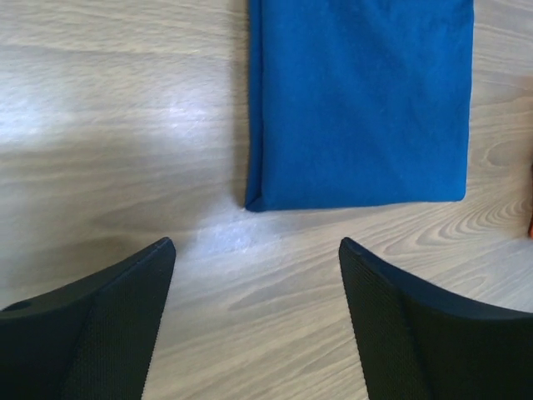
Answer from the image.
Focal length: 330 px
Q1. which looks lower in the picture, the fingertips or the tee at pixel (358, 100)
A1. the fingertips

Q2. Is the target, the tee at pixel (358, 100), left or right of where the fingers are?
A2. right

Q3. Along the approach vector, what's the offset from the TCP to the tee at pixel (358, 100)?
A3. about 109 mm

